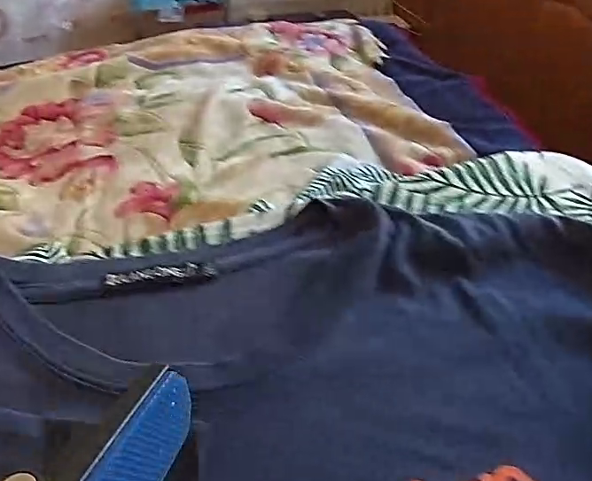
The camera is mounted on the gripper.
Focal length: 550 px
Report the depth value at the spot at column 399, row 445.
~0.204 meters.
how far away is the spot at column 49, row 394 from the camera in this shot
~0.216 meters.
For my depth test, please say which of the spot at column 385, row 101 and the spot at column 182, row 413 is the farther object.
The spot at column 385, row 101.
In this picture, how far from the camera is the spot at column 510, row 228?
~0.288 meters.
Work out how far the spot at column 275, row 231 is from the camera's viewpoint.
~0.300 meters.
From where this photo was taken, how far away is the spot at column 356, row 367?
~0.233 meters.
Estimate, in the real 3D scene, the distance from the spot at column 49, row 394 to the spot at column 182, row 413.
~0.138 meters.
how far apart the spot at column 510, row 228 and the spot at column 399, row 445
~0.146 meters.
